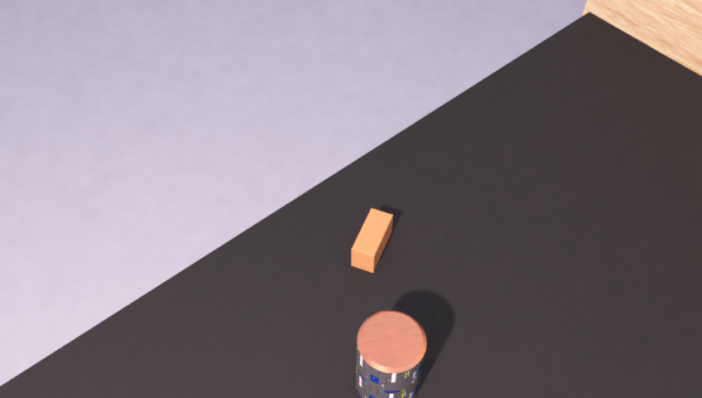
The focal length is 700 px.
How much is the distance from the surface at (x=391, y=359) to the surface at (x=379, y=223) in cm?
24.1
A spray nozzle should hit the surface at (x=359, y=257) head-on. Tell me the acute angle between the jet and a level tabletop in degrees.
0
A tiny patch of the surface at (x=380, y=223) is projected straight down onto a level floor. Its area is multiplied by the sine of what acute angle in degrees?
90
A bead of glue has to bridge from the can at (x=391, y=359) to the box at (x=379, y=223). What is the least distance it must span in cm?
11.8
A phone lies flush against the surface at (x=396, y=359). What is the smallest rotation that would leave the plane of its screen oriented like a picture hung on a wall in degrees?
90
